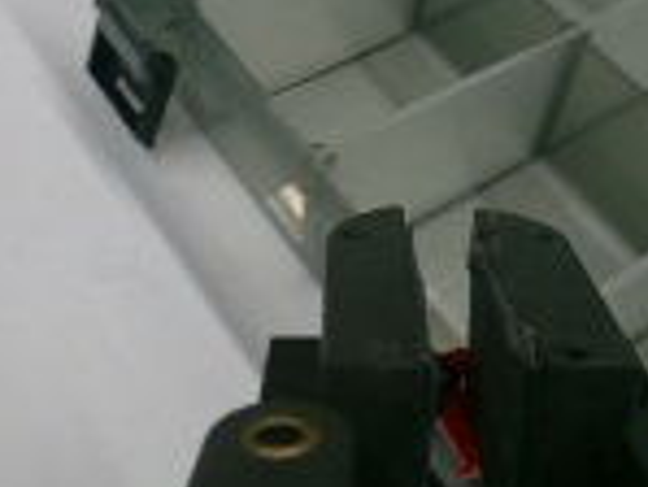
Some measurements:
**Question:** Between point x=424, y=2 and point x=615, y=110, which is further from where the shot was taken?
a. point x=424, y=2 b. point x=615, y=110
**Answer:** a

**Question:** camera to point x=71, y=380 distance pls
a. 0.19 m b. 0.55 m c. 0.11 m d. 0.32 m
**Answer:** a

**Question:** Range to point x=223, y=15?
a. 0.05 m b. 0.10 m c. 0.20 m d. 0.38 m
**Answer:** c

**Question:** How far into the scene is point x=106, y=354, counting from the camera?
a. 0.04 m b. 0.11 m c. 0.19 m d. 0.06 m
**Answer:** c

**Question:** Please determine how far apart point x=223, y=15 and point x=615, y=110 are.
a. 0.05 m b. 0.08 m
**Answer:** b

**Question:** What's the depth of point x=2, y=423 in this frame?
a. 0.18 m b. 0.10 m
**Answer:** a

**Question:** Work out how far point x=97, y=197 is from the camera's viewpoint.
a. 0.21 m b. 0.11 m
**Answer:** a

